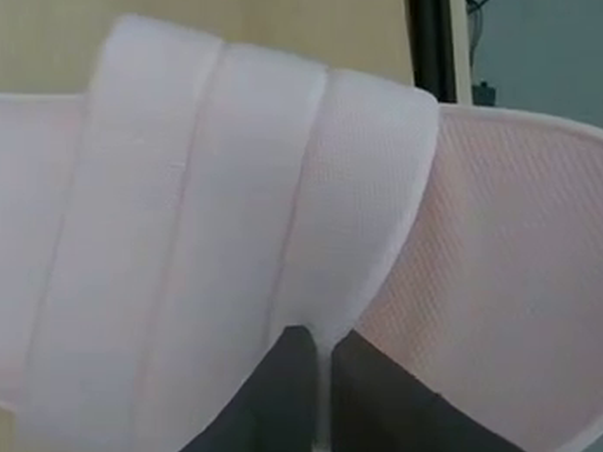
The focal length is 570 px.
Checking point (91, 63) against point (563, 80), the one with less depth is point (91, 63).
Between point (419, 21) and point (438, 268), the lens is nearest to point (438, 268).
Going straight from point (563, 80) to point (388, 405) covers 1573 millimetres.
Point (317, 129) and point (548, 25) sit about 1551 millimetres from each other.
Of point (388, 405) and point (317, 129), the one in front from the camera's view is point (388, 405).
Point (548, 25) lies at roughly 1466 millimetres from the camera.
